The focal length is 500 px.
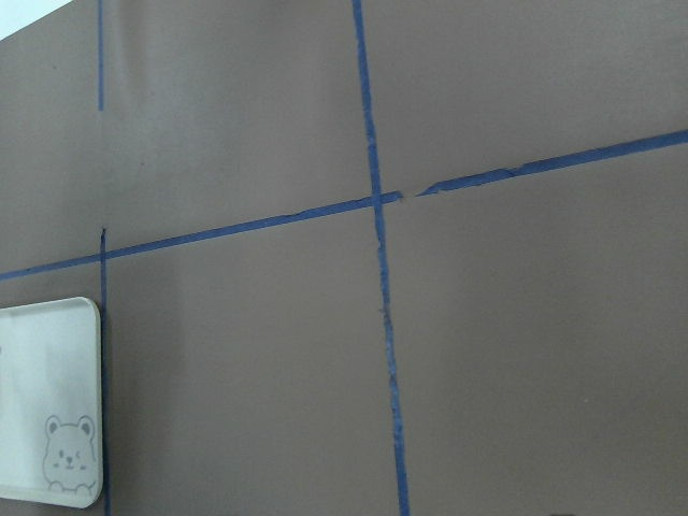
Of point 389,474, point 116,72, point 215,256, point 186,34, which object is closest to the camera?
point 389,474

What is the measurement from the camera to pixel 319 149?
20.83 inches

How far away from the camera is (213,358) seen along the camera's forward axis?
57.0 centimetres

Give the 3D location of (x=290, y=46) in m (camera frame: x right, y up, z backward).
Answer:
(-0.061, 0.235, -0.557)

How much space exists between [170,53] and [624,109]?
1.742 ft

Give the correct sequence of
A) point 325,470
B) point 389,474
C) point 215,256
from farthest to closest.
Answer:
point 215,256 → point 325,470 → point 389,474

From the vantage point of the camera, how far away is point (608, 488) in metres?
0.385

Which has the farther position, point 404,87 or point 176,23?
point 176,23

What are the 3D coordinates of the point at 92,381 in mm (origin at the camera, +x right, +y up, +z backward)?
(-330, -163, -649)

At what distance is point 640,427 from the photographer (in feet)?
1.247

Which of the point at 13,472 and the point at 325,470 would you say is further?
the point at 13,472

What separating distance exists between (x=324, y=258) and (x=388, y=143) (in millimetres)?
134

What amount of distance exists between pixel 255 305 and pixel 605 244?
1.147ft

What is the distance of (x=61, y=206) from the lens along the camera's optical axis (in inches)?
28.15

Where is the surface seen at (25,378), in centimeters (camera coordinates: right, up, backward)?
(-46.1, -17.7, -71.4)

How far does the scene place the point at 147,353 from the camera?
61.6 centimetres

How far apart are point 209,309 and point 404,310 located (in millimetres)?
241

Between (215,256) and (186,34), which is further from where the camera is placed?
(186,34)

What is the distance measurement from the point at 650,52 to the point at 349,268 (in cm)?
31.6

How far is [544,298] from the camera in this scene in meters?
0.418

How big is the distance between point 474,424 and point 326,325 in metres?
0.170

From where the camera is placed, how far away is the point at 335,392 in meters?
0.497

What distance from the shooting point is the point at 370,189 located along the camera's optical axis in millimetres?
498
